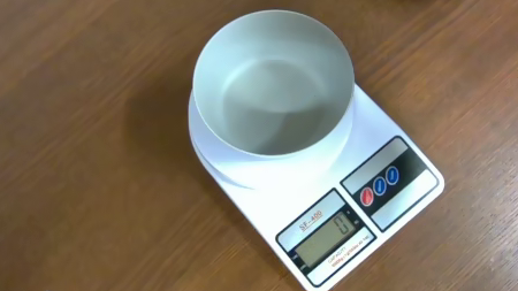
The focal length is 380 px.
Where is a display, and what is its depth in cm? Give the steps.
Location: (337, 229)
Endpoints: (301, 259), (349, 219)
Size in the image = √((349 − 301)² + (259 − 219)²) = 62 px
Real size ≈ 5.3 cm
Depth = focal length × real size ÷ size in the image = 380 × 5.3 ÷ 62 = 32.5 cm
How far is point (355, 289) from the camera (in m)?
0.322
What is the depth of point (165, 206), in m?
0.353
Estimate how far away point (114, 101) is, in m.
0.383
